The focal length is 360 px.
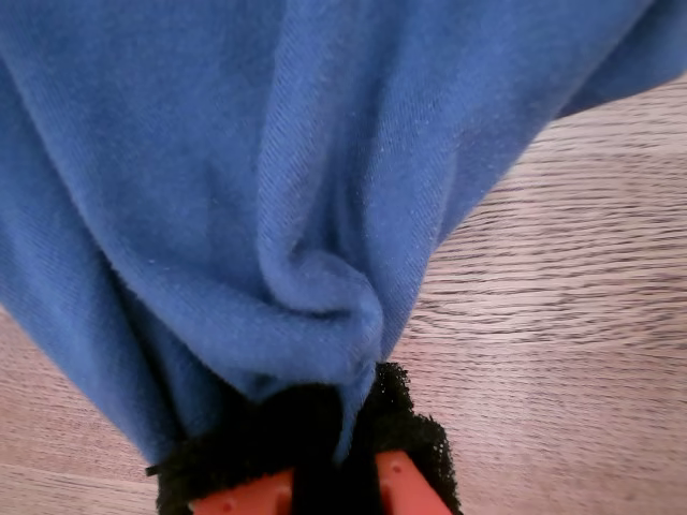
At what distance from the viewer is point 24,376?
158 mm

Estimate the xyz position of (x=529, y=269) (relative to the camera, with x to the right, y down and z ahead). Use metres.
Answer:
(0.080, 0.005, 0.135)

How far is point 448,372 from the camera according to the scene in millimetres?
156

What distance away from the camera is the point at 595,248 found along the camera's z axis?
131 mm

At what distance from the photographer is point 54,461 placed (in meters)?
0.182

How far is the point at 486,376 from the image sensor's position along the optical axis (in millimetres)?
155

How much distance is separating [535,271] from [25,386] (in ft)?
0.715

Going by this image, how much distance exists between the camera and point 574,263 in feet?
0.438

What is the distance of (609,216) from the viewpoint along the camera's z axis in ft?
0.414

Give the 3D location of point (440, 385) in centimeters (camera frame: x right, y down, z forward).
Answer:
(5.5, 5.6, 15.9)

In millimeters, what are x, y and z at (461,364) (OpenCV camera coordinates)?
(62, 45, 153)

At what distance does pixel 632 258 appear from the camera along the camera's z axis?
0.132 meters

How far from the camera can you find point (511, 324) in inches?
5.69
